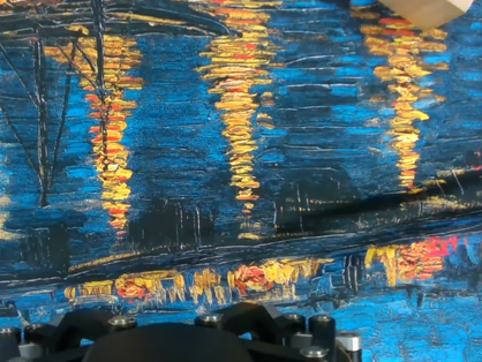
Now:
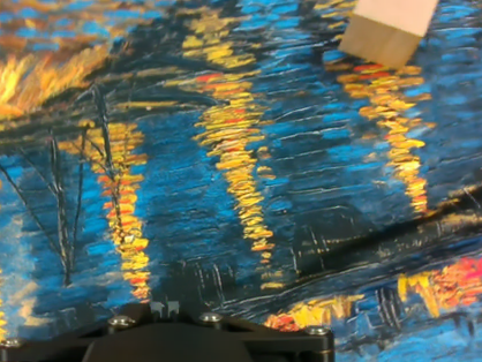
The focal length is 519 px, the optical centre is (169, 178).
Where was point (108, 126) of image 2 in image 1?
[104, 37]
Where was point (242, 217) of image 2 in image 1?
[232, 163]
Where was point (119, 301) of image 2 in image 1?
[95, 228]
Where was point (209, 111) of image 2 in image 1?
[218, 40]
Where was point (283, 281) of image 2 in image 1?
[260, 234]
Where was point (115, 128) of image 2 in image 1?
[112, 41]
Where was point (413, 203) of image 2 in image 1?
[401, 176]
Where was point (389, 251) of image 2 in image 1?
[367, 224]
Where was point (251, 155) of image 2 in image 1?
[254, 99]
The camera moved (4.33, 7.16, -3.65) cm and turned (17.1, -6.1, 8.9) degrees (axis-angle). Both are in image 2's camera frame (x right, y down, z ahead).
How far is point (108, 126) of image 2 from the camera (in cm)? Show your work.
In image 1: (104, 37)
Lens distortion: small
Corrected for the turn = (104, 37) rotated by (-17.1, 6.1, -8.9) degrees = (153, 202)
Disparity in y = 202 - 126 = 76 px
Pixels from centre = 202 - 178 = 24 px
Depth = (focal length * move down - pixels from centre * move ahead) / disparity = (519 * 7.16 - 24 * (-3.65)) / 76 = (3716.04 - (-87.6)) / 76 = 3803.64 / 76 = 50.0 cm
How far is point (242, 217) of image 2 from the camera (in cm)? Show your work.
In image 1: (232, 163)
Lens distortion: small
Corrected for the turn = (232, 163) rotated by (-17.1, 6.1, -8.9) degrees = (302, 307)
Disparity in y = 307 - 217 = 90 px
Pixels from centre = 307 - 178 = 129 px
Depth = (focal length * move down - pixels from centre * move ahead) / disparity = (519 * 7.16 - 129 * (-3.65)) / 90 = (3716.04 - (-470.85)) / 90 = 4186.89 / 90 = 46.5 cm
